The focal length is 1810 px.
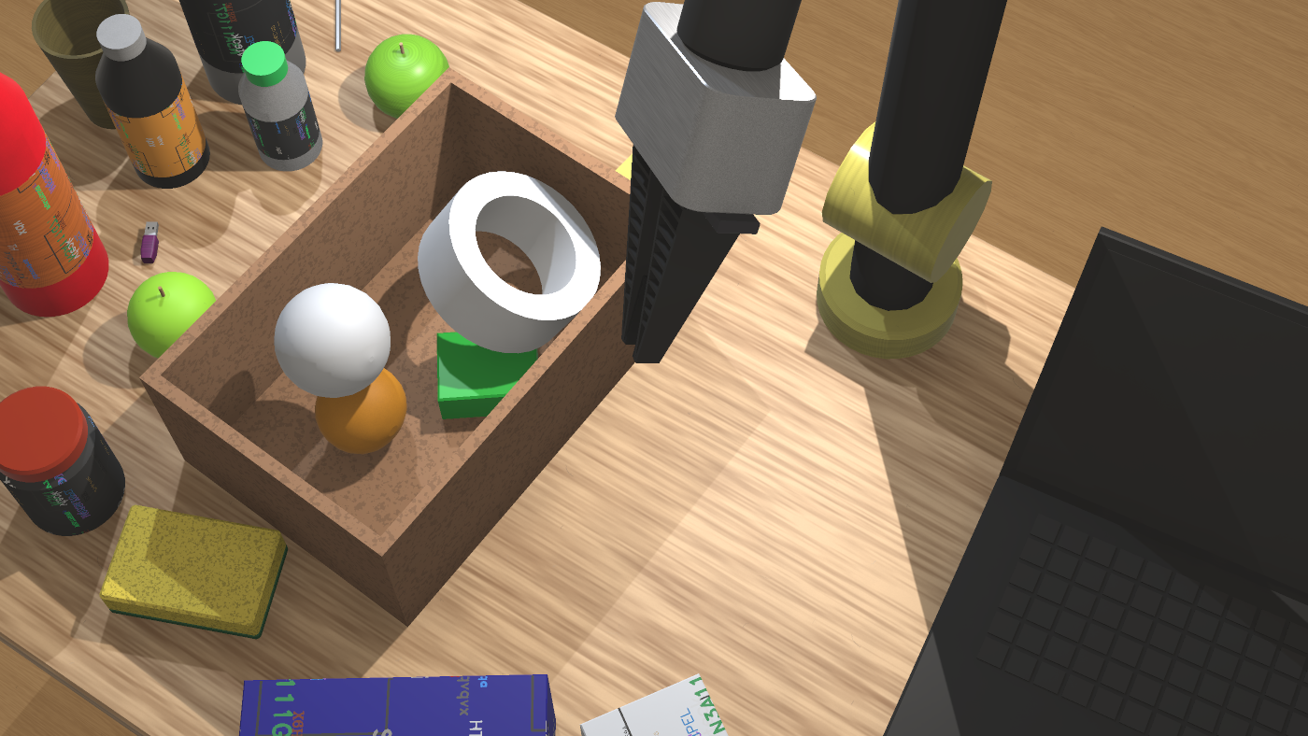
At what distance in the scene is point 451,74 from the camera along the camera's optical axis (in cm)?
123.8

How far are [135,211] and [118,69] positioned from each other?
13.1cm

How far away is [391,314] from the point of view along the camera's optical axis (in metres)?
1.284

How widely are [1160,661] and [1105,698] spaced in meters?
0.044

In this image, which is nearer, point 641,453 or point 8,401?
point 8,401

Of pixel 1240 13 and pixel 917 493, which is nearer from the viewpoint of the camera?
pixel 917 493

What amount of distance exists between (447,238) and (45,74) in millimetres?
1458

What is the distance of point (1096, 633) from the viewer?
1.157 m

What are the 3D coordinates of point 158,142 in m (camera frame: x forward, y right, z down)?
(1.290, -0.352, -0.160)

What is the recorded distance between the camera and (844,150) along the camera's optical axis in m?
2.363

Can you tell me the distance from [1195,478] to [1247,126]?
1358 millimetres

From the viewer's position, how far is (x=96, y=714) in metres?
2.013

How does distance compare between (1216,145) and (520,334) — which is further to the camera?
(1216,145)

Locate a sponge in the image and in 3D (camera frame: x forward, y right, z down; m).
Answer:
[194, 572], at (1.166, -0.295, 0.131)

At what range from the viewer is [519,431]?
1.150 meters

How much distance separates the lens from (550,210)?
4.053 ft

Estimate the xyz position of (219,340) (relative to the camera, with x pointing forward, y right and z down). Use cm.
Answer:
(116.6, -28.0, -1.8)

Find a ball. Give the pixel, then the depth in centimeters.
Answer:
(332,340), 112.9 centimeters

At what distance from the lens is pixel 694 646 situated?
1.169m
